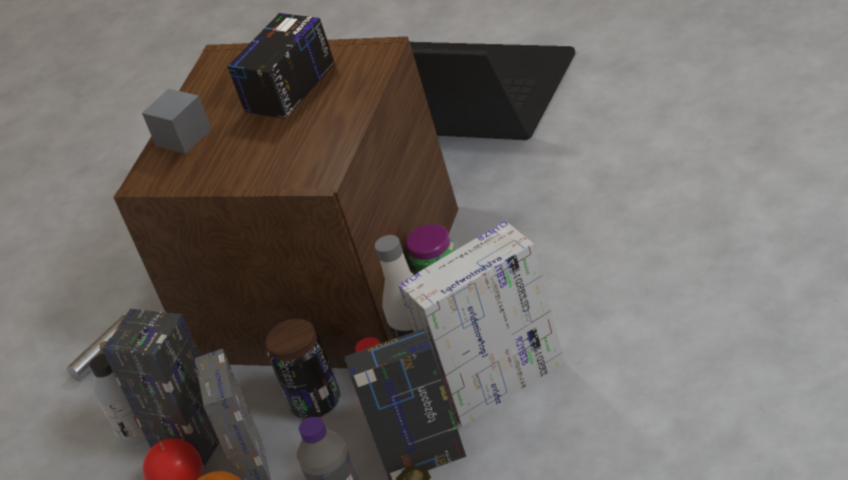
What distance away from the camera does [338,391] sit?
221.2cm

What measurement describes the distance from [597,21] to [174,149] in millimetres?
828

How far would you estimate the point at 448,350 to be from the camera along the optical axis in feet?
6.76

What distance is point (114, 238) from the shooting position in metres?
2.61

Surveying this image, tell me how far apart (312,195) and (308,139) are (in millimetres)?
117

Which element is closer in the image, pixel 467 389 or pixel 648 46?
pixel 467 389

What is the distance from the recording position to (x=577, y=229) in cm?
236.6

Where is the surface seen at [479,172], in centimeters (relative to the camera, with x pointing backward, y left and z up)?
(-251.6, -8.0, 9.8)

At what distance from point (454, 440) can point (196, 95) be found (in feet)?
1.79

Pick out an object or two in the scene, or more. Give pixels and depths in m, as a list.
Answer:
- box [161,378]: 2.094 m

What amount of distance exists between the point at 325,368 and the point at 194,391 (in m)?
0.17

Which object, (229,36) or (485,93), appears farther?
(229,36)

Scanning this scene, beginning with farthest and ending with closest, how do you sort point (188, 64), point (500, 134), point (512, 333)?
point (188, 64), point (500, 134), point (512, 333)

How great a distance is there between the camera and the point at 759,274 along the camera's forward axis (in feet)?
7.26

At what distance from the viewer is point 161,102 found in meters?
2.21

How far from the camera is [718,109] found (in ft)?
8.18

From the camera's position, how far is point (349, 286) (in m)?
2.16

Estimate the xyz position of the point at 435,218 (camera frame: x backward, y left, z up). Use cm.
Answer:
(-237.5, -1.6, 2.9)
